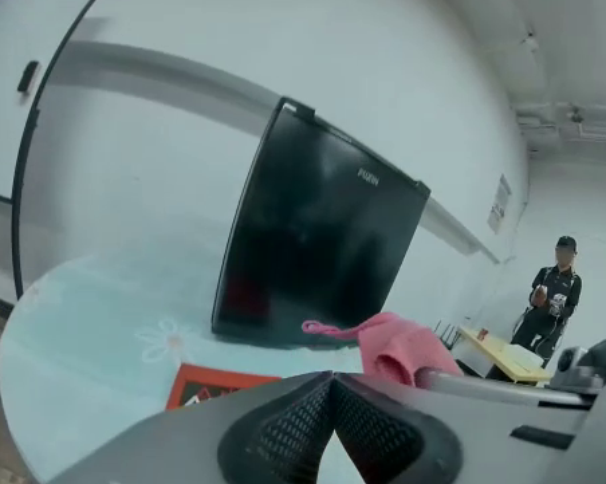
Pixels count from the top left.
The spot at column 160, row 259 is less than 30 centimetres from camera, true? nope
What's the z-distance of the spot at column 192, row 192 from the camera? approximately 83.9 centimetres
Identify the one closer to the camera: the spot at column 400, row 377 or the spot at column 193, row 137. the spot at column 400, row 377
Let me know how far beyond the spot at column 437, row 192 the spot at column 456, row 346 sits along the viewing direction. approximately 54.2 centimetres
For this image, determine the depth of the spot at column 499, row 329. approximately 157.7 centimetres
